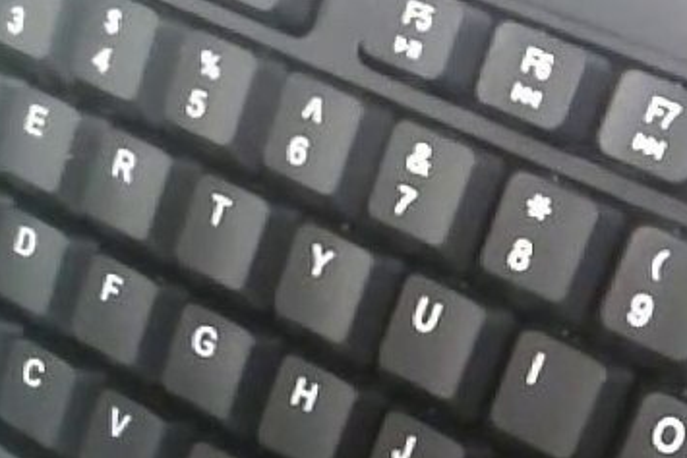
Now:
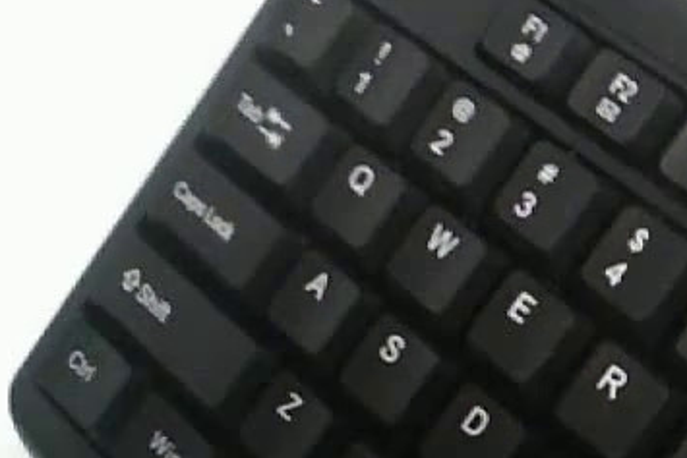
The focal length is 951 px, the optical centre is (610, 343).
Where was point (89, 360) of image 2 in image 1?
out of view
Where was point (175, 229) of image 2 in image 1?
out of view
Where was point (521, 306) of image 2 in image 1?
[35, 119]
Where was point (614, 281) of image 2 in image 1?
[103, 68]
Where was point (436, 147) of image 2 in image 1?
out of view
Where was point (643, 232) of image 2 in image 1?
[116, 13]
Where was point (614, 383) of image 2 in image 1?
[125, 165]
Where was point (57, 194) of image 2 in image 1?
out of view
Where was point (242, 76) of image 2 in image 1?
out of view
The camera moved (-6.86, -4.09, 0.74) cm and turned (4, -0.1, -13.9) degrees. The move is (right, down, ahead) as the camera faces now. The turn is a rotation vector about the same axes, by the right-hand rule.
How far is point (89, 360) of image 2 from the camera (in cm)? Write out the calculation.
Same point in image 1: out of view, so can't triangulate
Depth by eye ≈ 18.0 cm
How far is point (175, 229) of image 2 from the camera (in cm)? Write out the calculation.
Same point in image 1: out of view, so can't triangulate
Depth by eye ≈ 17.6 cm
